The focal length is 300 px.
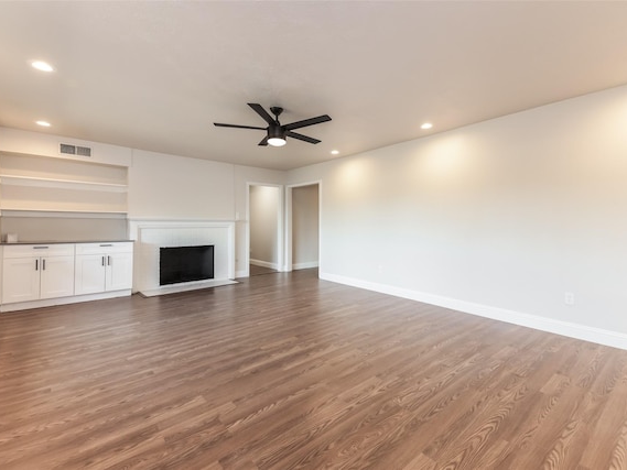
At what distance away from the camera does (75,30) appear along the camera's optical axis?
7.16 ft

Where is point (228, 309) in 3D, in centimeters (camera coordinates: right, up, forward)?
(-121, -107, 431)

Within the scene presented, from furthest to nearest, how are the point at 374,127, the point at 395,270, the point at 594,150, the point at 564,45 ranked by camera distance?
1. the point at 395,270
2. the point at 374,127
3. the point at 594,150
4. the point at 564,45

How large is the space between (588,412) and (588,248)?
1.92 m

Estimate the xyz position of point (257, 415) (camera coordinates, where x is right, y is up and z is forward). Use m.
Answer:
(-0.36, -1.17, 1.94)

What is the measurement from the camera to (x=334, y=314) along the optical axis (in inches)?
160

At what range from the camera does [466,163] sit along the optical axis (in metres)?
4.12

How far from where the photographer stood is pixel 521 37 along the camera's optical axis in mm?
2165

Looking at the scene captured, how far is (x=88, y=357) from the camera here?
110 inches

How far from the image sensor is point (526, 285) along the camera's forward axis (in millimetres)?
3570

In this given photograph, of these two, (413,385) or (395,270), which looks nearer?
(413,385)

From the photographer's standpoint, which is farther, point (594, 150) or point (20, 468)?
point (594, 150)

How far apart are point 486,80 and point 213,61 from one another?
2.53m

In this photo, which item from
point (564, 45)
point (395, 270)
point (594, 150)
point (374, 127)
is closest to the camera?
point (564, 45)

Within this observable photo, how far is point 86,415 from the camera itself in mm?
1961

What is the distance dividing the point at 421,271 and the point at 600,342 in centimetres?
219

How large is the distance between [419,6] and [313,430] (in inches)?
107

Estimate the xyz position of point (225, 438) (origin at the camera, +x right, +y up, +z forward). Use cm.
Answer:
(-51, -118, 174)

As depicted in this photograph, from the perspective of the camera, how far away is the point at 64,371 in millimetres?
2542

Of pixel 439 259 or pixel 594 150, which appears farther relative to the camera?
pixel 439 259

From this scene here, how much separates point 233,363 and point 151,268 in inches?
148

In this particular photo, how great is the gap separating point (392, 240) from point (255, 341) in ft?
9.88

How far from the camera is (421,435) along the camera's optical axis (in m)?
1.75
